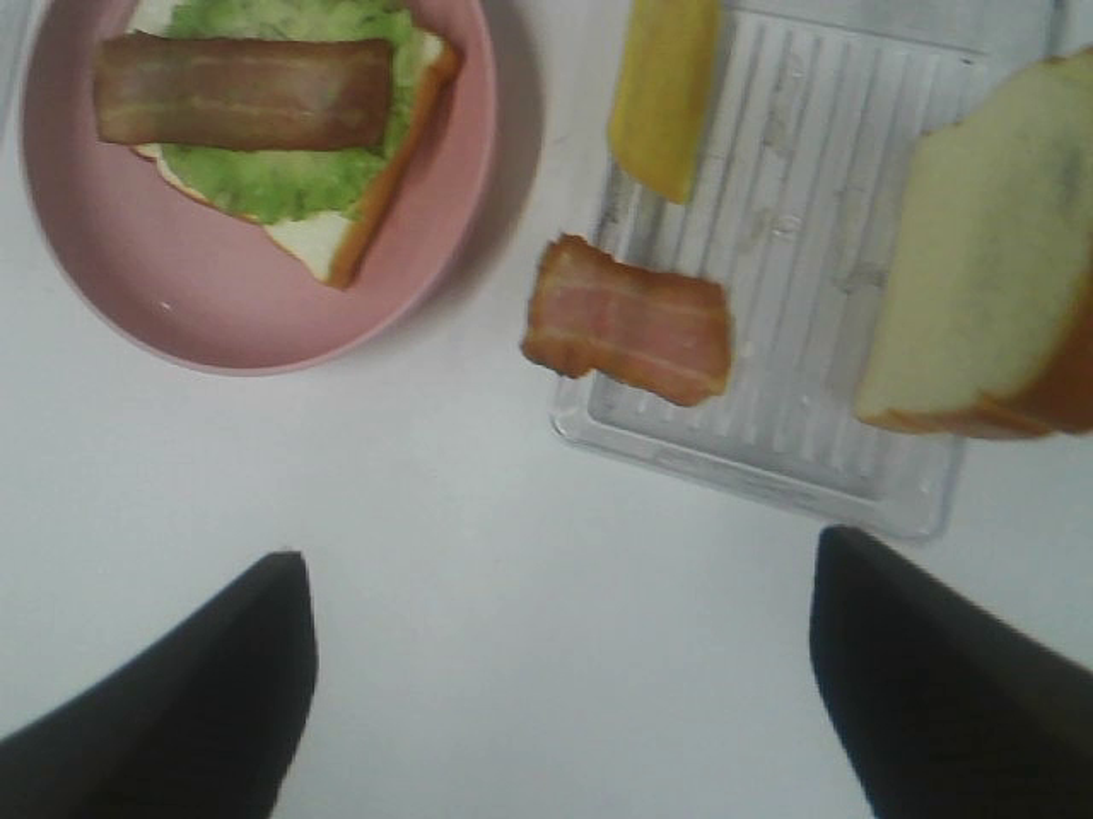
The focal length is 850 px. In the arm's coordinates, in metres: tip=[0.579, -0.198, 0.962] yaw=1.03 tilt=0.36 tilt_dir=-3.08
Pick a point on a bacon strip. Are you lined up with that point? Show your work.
Bacon strip: pixel (639, 325)
Going straight down, the gripper lands at: (649, 418)
Gap right in the image ≈ -0.004 m
Gap up in the image ≈ 0.037 m
Image right, in the arm's axes = (cos(yaw), sin(yaw)) = (cos(1.03), sin(1.03)) = (0.515, 0.857)
Image up, in the arm's axes = (-sin(yaw), cos(yaw)) = (-0.857, 0.515)
Move = gap right × image right + gap up × image up = -0.004 × (0.515, 0.857) + 0.037 × (-0.857, 0.515) = (-0.034, 0.016) m
Target = tip + move = (0.579, -0.198) + (-0.034, 0.016) = (0.545, -0.182) m
Distance to move = √((-0.034)² + 0.016²) = 0.038 m
Lined up (within 0.02 m)? 0.038 ≥ 0.02, so no
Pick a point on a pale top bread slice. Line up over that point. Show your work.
Pale top bread slice: pixel (981, 350)
Going straight down, the gripper lands at: (649, 418)
Gap right in the image ≈ 0.090 m
Gap up in the image ≈ 0.032 m
Image right, in the arm's axes = (cos(yaw), sin(yaw)) = (cos(1.03), sin(1.03)) = (0.515, 0.857)
Image up, in the arm's axes = (-sin(yaw), cos(yaw)) = (-0.857, 0.515)
Move = gap right × image right + gap up × image up = 0.090 × (0.515, 0.857) + 0.032 × (-0.857, 0.515) = (0.019, 0.094) m
Target = tip + move = (0.579, -0.198) + (0.019, 0.094) = (0.598, -0.104) m
Distance to move = √(0.019² + 0.094²) = 0.096 m
Lined up before moving (within 0.02 m)? 0.096 ≥ 0.02, so no
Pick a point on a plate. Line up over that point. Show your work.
Plate: pixel (188, 280)
Going straight down, the gripper lands at: (649, 418)
Gap right in the image ≈ -0.200 m
Gap up in the image ≈ 0.054 m
Image right, in the arm's axes = (cos(yaw), sin(yaw)) = (cos(1.03), sin(1.03)) = (0.515, 0.857)
Image up, in the arm's axes = (-sin(yaw), cos(yaw)) = (-0.857, 0.515)
Move = gap right × image right + gap up × image up = -0.200 × (0.515, 0.857) + 0.054 × (-0.857, 0.515) = (-0.149, -0.144) m
Target = tip + move = (0.579, -0.198) + (-0.149, -0.144) = (0.430, -0.342) m
Distance to move = √((-0.149)² + (-0.144)²) = 0.207 m
Lined up before moving (within 0.02 m)? 0.207 ≥ 0.02, so no
